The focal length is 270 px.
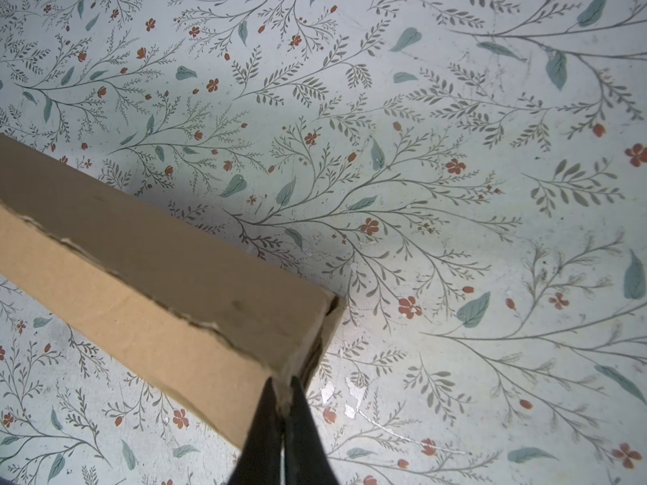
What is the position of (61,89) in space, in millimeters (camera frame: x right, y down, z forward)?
(-381, -210, 338)

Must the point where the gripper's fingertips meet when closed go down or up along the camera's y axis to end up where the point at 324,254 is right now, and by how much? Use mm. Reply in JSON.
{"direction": "up", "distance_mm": 37}

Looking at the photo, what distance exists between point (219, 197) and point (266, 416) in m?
0.257

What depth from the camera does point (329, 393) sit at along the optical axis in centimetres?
25.5

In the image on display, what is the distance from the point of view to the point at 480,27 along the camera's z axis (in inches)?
11.02

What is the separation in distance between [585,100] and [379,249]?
0.668 feet

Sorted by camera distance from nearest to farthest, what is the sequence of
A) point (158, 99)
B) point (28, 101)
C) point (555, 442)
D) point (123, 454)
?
point (555, 442) → point (123, 454) → point (158, 99) → point (28, 101)

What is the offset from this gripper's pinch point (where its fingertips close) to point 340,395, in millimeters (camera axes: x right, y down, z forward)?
(28, 81, 160)

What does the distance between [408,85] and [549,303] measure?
215mm

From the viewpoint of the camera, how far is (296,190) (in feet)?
0.924

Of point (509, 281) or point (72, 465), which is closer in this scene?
point (509, 281)

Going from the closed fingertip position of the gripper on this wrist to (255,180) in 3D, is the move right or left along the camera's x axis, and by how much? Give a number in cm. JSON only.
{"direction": "left", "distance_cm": 6.1}

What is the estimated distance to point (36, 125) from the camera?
33.7 centimetres

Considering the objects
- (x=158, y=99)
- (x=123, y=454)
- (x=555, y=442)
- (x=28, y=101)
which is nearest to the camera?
(x=555, y=442)

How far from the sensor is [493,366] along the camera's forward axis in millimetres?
245

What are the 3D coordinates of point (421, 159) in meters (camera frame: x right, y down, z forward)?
(0.089, -0.074, 0.271)

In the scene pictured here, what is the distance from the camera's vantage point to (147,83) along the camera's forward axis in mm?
321

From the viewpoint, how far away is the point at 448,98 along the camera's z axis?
0.275 metres

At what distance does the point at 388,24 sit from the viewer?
291 mm

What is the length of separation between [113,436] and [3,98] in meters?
0.500

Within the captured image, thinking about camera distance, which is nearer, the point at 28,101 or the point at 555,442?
the point at 555,442

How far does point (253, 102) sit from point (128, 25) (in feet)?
0.769

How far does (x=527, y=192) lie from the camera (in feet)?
0.847

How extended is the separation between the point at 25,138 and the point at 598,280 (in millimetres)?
676

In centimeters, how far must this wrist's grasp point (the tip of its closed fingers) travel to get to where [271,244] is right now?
19.3

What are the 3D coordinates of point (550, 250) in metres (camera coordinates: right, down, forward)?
(0.180, 0.005, 0.251)
